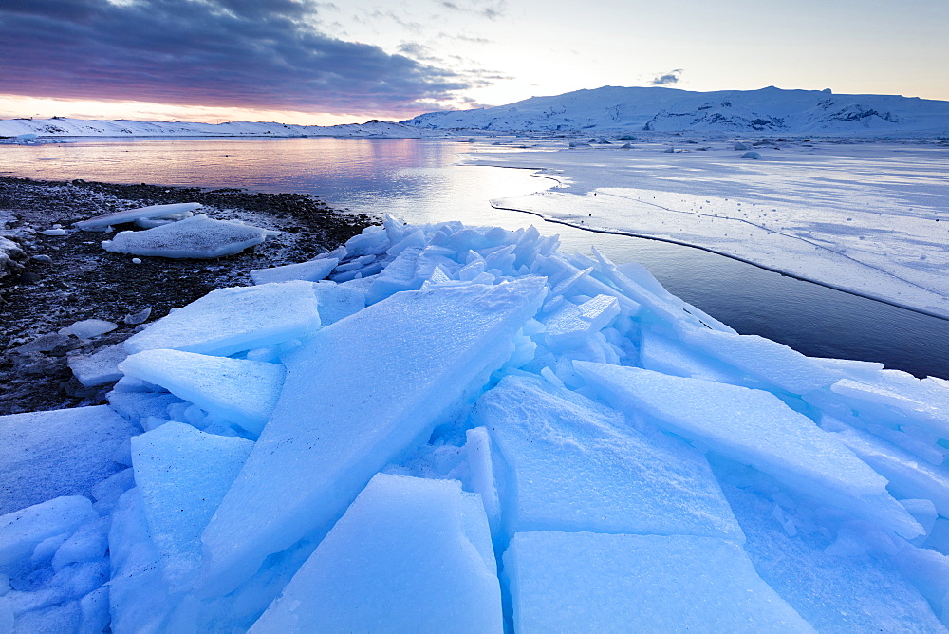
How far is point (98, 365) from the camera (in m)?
2.520
